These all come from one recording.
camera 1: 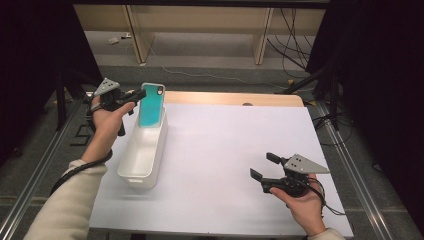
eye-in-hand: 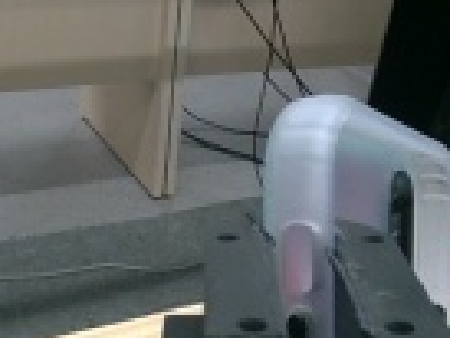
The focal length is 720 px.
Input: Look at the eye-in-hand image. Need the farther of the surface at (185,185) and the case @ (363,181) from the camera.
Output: the surface at (185,185)
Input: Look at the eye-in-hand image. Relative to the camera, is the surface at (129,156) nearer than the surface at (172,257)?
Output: no
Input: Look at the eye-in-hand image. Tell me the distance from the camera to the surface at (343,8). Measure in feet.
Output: roughly 5.9 feet
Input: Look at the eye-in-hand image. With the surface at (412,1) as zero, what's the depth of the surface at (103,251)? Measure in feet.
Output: roughly 0.7 feet
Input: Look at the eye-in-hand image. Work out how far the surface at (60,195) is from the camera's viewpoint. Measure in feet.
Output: roughly 6.0 feet
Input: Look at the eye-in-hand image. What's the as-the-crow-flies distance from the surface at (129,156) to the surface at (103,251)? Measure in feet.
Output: roughly 1.3 feet
